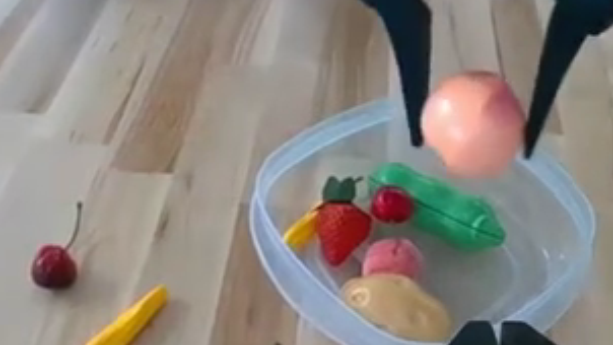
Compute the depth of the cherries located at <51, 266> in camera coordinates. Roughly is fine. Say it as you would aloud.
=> Three hundred seventy-two millimetres
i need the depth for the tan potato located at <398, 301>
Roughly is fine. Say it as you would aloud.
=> Three hundred twenty-two millimetres
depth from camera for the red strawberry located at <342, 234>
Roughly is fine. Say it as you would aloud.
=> Three hundred sixty-six millimetres
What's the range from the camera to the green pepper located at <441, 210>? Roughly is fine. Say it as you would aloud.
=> Three hundred seventy-six millimetres
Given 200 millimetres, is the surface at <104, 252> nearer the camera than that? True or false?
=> False
